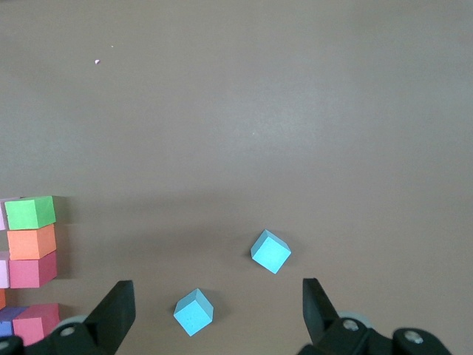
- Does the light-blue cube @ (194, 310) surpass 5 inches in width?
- No.
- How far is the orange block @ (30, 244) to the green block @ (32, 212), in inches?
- 2.7 inches.
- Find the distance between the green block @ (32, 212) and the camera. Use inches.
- 22.5 inches.
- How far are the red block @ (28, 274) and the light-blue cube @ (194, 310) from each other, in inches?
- 13.8 inches.
